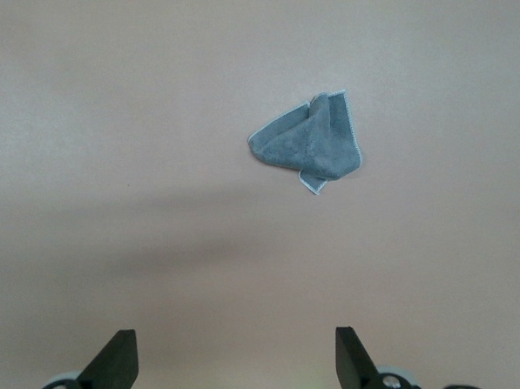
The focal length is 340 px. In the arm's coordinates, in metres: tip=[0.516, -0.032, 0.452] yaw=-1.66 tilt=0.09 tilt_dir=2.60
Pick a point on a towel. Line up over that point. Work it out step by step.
Towel: pixel (309, 139)
Where the gripper would land: (262, 193)
Gap right in the image ≈ 0.078 m
Gap up in the image ≈ 0.094 m
Image right, in the arm's axes = (cos(yaw), sin(yaw)) = (cos(-1.66), sin(-1.66)) = (-0.089, -0.996)
Image up, in the arm's axes = (-sin(yaw), cos(yaw)) = (0.996, -0.089)
Move = gap right * image right + gap up * image up = 0.078 * (-0.089, -0.996) + 0.094 * (0.996, -0.089) = (0.087, -0.086) m
Goal = tip + move = (0.516, -0.032) + (0.087, -0.086) = (0.603, -0.118) m
Distance to move = sqrt(0.087^2 + (-0.086)^2) = 0.122 m
Already lined up (within 0.02 m)? 0.122 >= 0.02, so no
